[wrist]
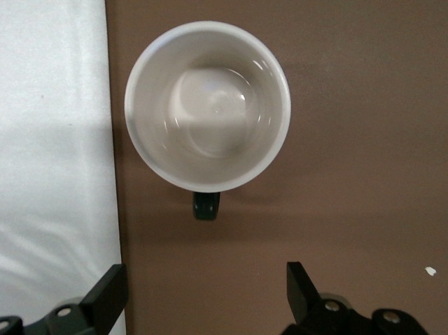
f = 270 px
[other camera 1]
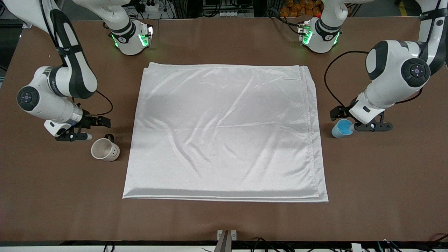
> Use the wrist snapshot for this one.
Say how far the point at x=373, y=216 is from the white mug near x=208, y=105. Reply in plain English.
It's about 18.4 cm.
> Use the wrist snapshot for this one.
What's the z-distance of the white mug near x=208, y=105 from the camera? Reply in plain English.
About 23.8 cm from the camera.
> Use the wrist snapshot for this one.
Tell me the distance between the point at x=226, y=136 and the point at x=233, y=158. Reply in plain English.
Around 2.1 cm, point to point.
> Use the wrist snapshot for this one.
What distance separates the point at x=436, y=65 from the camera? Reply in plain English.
Estimated at 22.3 cm.
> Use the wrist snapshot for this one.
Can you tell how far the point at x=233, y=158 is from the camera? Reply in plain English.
Looks like 24.0 cm.
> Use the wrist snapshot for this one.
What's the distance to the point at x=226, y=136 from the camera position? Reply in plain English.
The depth is 24.3 cm.
